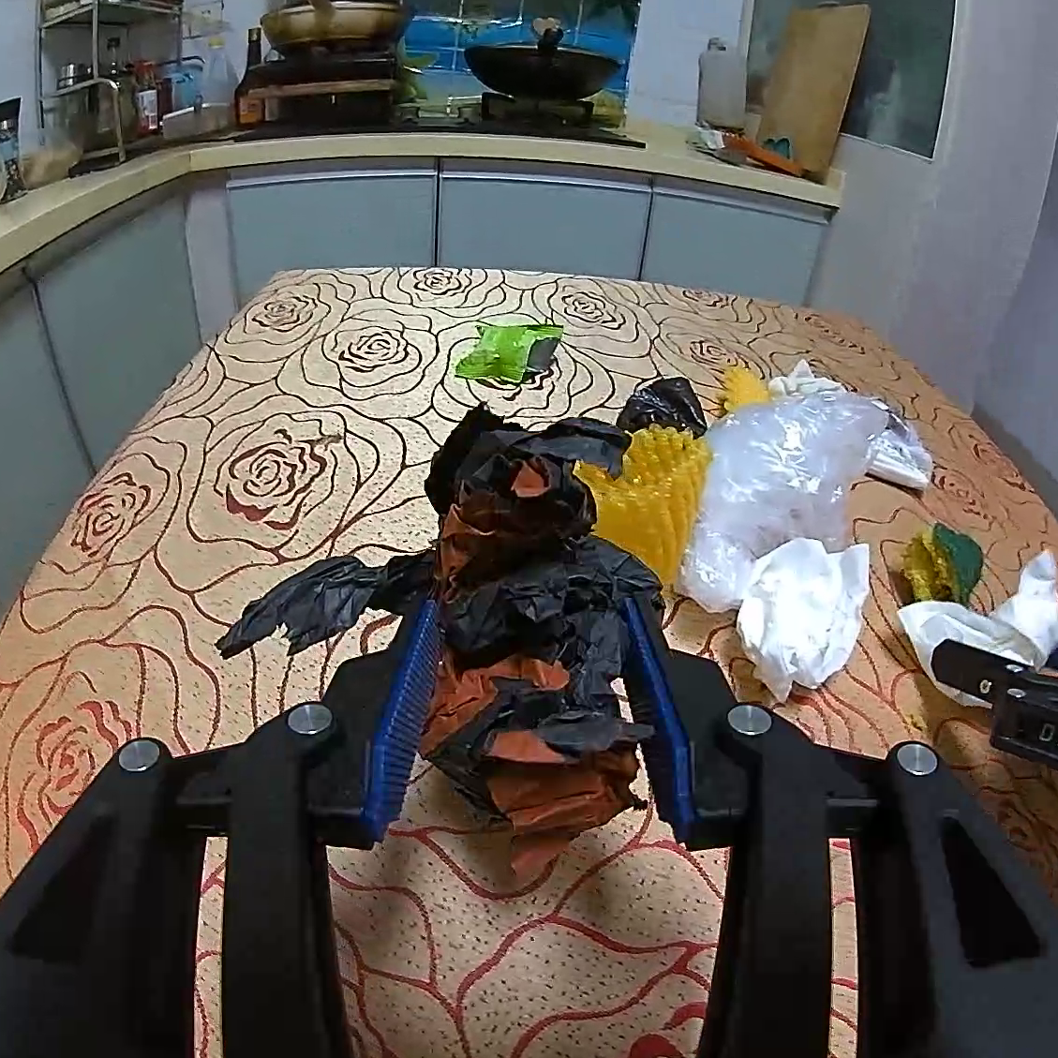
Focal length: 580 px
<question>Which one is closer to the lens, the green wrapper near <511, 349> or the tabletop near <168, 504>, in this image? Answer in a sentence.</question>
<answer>When the green wrapper near <511, 349> and the tabletop near <168, 504> are compared by distance to the camera, the closer is the tabletop.</answer>
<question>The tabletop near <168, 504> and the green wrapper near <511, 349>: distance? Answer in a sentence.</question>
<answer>Measured point to point, the tabletop near <168, 504> and the green wrapper near <511, 349> are 225 mm apart.</answer>
